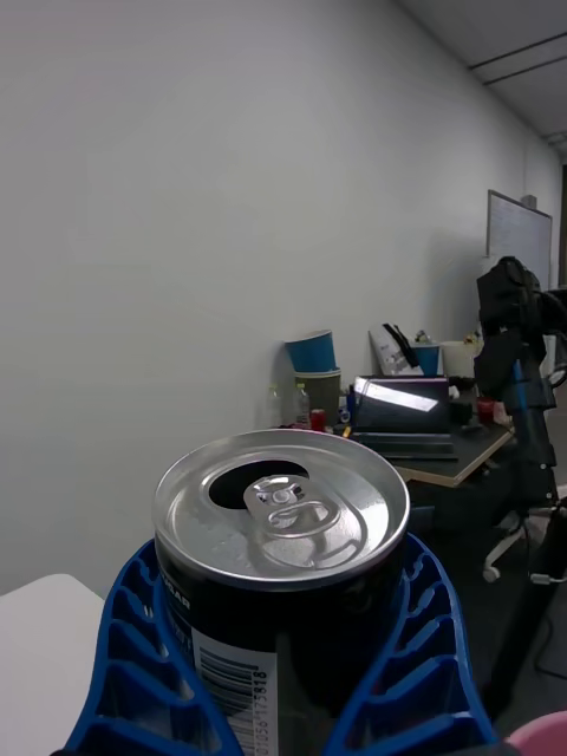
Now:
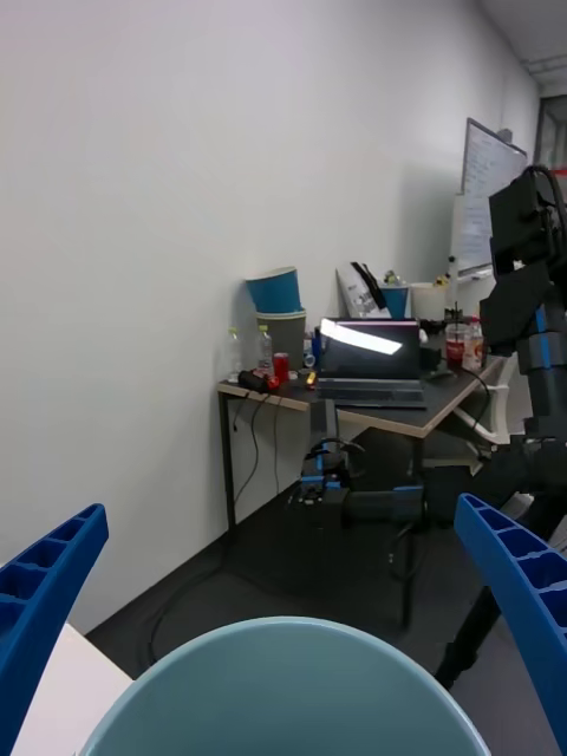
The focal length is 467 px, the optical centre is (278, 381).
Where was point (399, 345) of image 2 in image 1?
[430, 401]
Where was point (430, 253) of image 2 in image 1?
[460, 313]
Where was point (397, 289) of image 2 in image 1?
[428, 348]
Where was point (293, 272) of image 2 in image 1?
[329, 334]
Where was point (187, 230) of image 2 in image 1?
[232, 300]
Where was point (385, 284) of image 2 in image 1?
[416, 343]
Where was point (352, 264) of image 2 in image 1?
[384, 325]
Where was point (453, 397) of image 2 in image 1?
[484, 449]
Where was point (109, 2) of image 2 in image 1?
[173, 122]
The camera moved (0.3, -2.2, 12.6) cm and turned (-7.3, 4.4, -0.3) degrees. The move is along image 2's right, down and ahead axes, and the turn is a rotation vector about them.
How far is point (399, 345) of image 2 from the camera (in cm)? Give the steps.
In image 1: (430, 401)
Lens distortion: small
With the camera's turn undone = (430, 401) rotated by (7.3, -4.4, 0.3) degrees = (392, 342)
Disparity in x = 392 - 399 = -7 px, too small to triangulate
Depth ≈ 164.3 cm
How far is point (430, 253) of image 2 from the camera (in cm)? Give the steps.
In image 1: (460, 313)
Lens distortion: small
With the camera's turn undone = (460, 313) rotated by (7.3, -4.4, 0.3) degrees = (425, 254)
Disparity in x = 425 - 430 = -5 px, too small to triangulate
Depth ≈ 325.4 cm
